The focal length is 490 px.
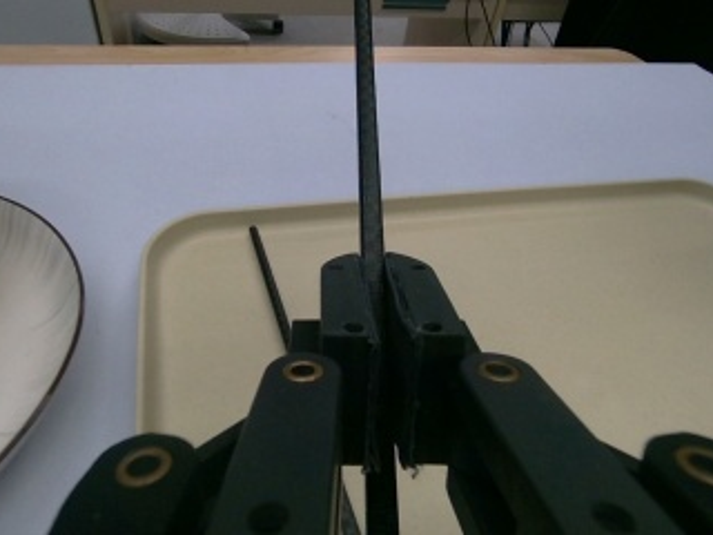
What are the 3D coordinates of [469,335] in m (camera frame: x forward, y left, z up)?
(0.079, -0.018, -0.011)

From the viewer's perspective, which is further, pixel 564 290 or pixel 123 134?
pixel 123 134

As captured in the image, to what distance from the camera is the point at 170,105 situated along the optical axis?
1.126 feet

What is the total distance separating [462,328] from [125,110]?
0.334 metres

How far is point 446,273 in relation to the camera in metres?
0.257

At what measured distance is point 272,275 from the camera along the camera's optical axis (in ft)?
0.771

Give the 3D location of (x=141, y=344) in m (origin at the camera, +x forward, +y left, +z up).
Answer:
(0.186, 0.085, -0.030)

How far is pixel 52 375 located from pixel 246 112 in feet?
0.794

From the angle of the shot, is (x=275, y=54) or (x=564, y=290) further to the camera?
(x=275, y=54)

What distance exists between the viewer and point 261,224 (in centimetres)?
26.0

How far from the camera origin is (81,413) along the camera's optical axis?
174 mm

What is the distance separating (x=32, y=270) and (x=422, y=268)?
183mm

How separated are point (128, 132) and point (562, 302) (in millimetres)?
286

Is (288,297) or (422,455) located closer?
(422,455)

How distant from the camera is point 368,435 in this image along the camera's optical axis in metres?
0.080

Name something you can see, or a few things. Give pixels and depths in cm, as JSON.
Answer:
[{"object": "beige tray", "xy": [575, 290], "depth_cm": 26.3}, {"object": "thin black chopstick", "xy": [366, 134], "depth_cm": 12.7}]

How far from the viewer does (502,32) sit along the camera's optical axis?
5.012 ft

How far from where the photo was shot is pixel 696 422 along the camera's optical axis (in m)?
0.214
